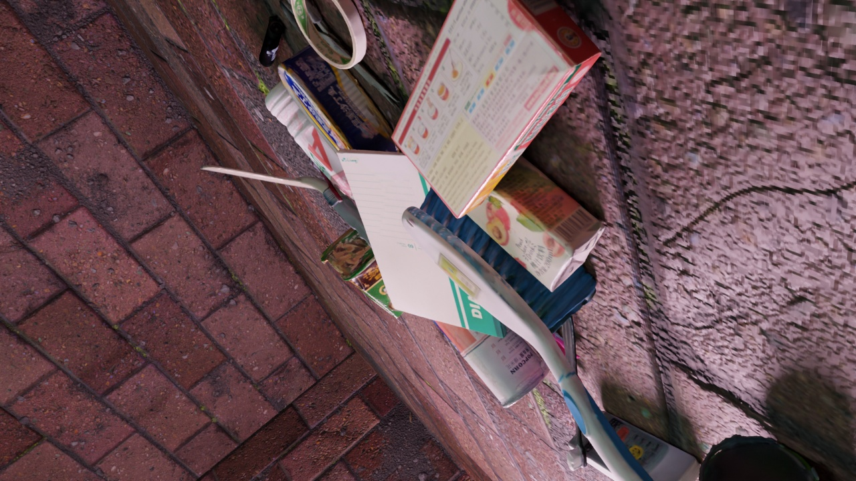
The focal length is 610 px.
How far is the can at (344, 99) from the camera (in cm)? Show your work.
Edge pixels: (306, 47), (390, 151)
Real size ≈ 14.1 cm
Size in the image = √((390 − 306)² + (151 − 47)²) = 134 px
Depth = focal length × real size / size in the image = 610 × 14.1 / 134 = 64.2 cm
